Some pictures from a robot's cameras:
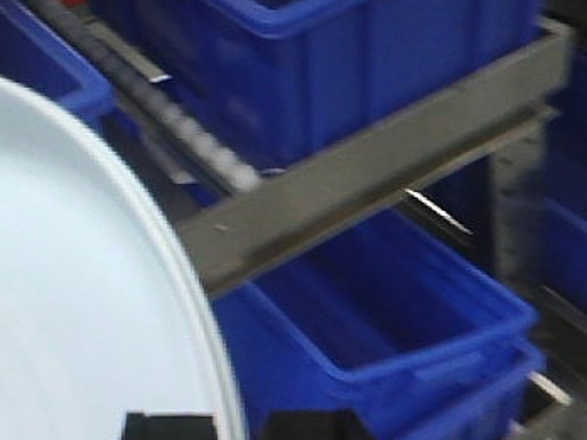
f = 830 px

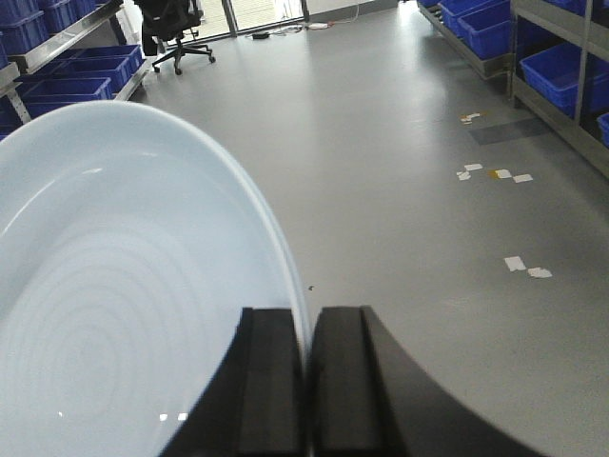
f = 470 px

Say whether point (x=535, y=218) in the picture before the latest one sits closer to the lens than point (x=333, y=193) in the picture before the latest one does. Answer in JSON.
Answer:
{"estimate": false}
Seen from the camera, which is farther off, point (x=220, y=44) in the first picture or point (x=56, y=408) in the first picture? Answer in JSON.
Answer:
{"estimate": "point (x=220, y=44) in the first picture"}
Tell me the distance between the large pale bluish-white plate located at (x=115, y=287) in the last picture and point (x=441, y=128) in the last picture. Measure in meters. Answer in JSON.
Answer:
{"estimate_m": 2.272}
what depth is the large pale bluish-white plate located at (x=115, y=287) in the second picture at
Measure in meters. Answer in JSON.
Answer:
{"estimate_m": 0.190}
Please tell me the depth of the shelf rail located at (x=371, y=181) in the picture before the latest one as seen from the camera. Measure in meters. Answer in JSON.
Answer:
{"estimate_m": 0.831}
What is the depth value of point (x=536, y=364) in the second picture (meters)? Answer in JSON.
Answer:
{"estimate_m": 1.183}
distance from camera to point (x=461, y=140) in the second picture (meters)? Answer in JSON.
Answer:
{"estimate_m": 2.149}
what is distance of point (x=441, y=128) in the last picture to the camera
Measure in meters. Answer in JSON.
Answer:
{"estimate_m": 2.293}
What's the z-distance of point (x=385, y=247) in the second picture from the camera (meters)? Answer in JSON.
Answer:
{"estimate_m": 1.686}
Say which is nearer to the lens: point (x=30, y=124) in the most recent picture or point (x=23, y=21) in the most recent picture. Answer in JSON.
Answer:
{"estimate": "point (x=30, y=124) in the most recent picture"}
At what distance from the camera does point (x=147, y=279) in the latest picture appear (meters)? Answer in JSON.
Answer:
{"estimate_m": 0.192}
